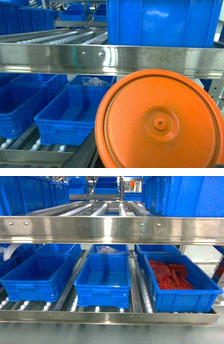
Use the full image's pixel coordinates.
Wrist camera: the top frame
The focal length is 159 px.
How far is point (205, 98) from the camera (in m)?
0.067
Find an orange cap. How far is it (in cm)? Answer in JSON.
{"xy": [161, 124], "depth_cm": 6.5}
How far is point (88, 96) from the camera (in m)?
1.147
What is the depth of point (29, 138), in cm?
87.6
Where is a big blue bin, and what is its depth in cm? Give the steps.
Position in the image: (161, 18)
Opposite edges: (106, 17), (218, 17)
Apparent size = 218 - 106 = 112 px
True size ≈ 32.1 cm
Distance = focal length * true size / apparent size = 159 * 32.1 / 112 = 45.6 cm
